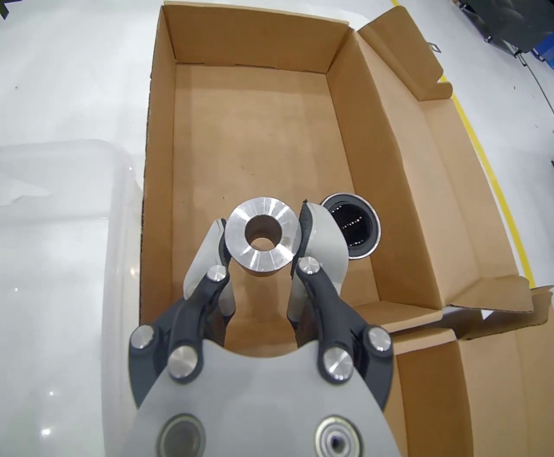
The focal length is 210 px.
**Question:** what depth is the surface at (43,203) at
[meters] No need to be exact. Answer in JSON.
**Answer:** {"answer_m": 0.16}

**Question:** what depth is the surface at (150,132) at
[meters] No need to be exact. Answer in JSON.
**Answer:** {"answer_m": 0.15}

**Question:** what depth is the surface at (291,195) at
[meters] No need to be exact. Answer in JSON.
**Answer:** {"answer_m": 0.23}

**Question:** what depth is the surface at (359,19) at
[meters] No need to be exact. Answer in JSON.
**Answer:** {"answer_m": 0.35}

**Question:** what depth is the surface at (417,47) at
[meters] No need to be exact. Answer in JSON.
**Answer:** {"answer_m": 0.26}

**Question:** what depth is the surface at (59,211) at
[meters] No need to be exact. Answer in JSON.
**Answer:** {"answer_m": 0.17}

